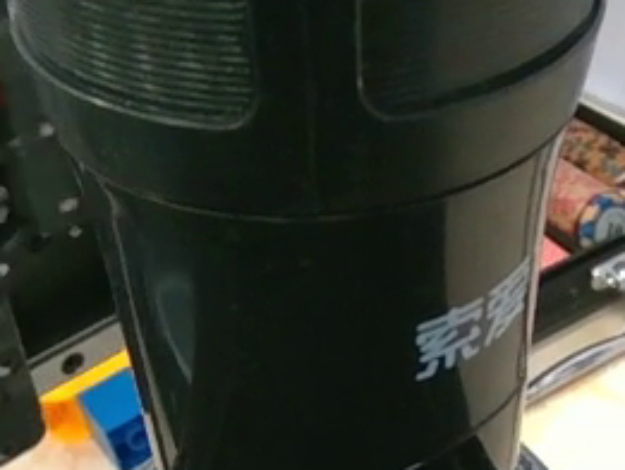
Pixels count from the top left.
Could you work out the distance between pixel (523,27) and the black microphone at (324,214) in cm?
Just about 1.7 cm.
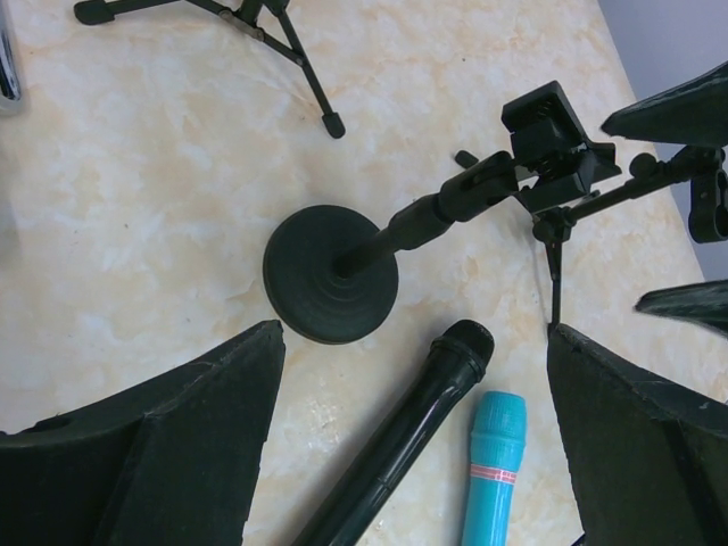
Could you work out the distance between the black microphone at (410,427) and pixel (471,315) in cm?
Just about 13.7 cm.
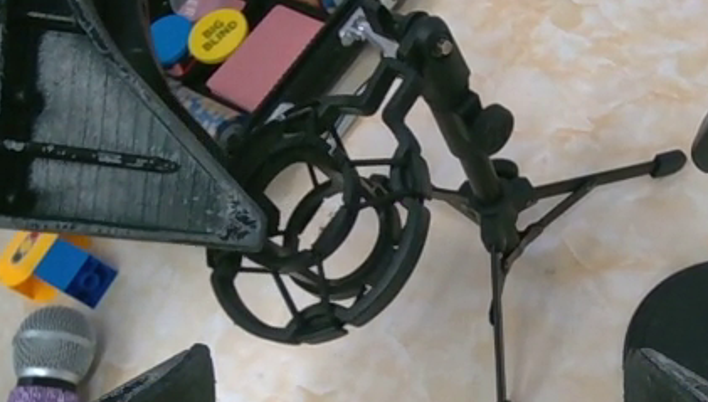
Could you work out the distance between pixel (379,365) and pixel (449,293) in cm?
Just about 6.1 cm.
